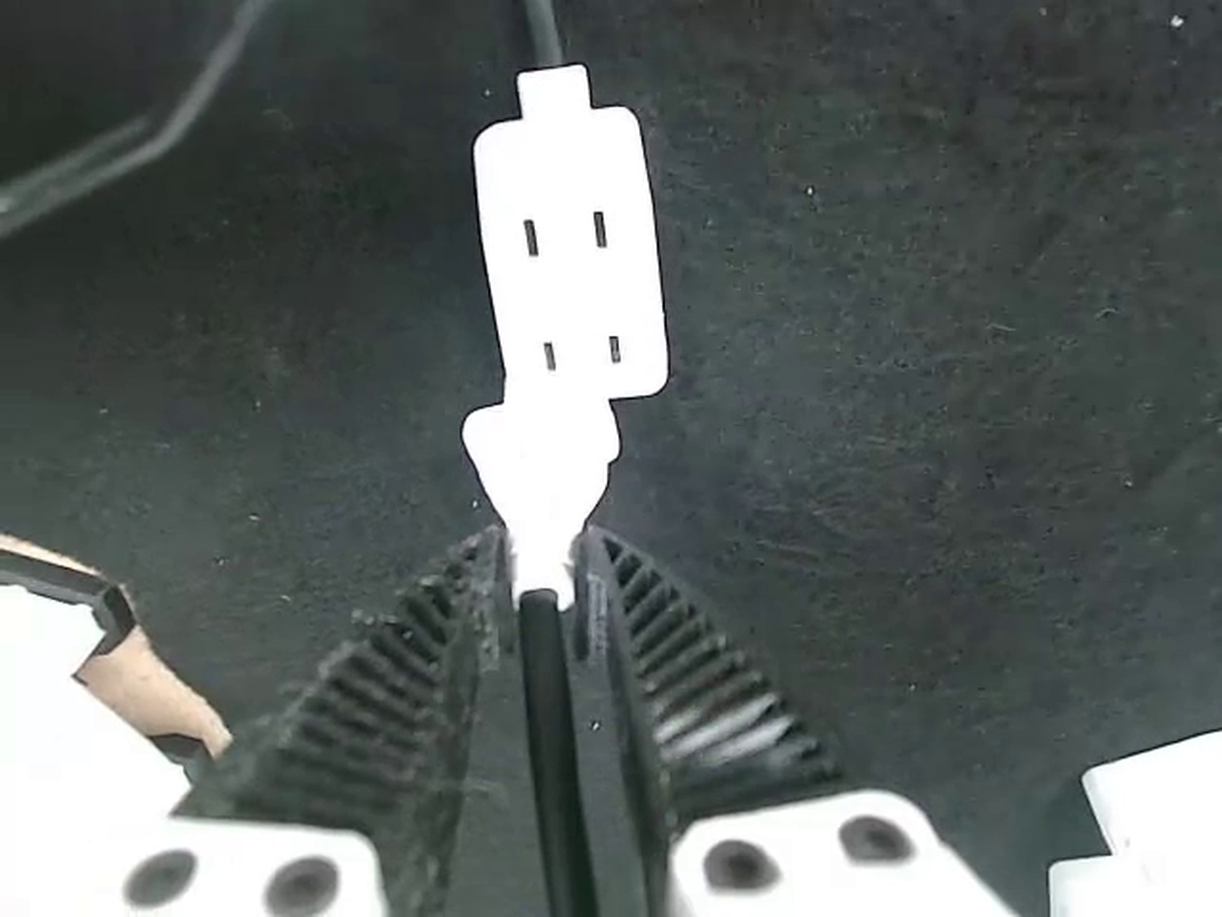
Question: Tell me the actual length of the white socket block at (568, 230).
Answer: 5.6 centimetres

Question: How wide is the white socket block at (568, 230), so I know how far to open the claw?
Answer: 2.8 centimetres

Question: dist the white socket block at (568, 230) to the white two-prong plug at (545, 469)?
Answer: 3.9 centimetres

